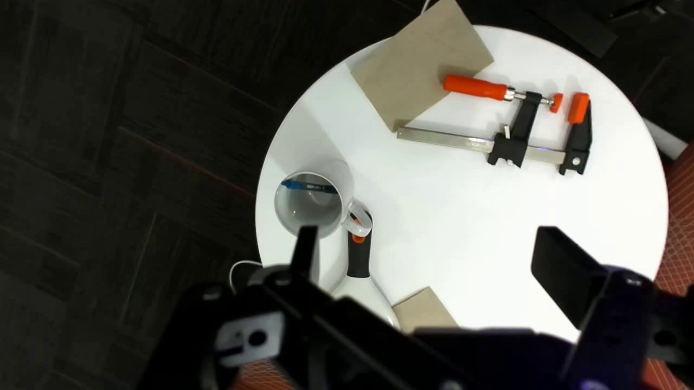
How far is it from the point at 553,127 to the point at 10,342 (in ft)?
7.28

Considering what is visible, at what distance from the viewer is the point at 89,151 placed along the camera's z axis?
4.627ft

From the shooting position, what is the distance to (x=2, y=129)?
4.713ft

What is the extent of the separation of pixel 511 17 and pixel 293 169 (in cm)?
88.8

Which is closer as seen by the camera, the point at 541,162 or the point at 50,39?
the point at 541,162

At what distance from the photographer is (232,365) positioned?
0.11 metres

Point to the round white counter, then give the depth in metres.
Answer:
[461, 216], 0.590 metres

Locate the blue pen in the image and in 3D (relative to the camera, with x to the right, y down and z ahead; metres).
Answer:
[309, 186], at (-0.053, -0.012, 0.511)

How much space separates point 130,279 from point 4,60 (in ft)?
2.87

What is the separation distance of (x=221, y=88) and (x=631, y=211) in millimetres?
1149

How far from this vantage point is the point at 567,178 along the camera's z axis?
55.2 cm

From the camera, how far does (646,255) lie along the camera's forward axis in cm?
57.1

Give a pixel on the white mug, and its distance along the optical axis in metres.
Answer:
(312, 211), 0.557 metres

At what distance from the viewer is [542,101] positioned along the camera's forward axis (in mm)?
515

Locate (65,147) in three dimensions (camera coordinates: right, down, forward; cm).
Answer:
(-101.3, -17.6, 141.8)

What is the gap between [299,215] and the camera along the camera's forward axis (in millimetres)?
533

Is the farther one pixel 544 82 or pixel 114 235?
pixel 114 235

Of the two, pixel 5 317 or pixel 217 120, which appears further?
pixel 5 317

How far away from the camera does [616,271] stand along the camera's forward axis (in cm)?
12.1

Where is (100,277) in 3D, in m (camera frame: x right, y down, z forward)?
(-0.978, 0.317, 1.560)
